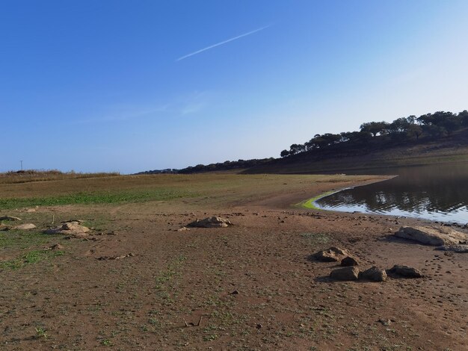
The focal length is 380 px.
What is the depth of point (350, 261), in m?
8.031
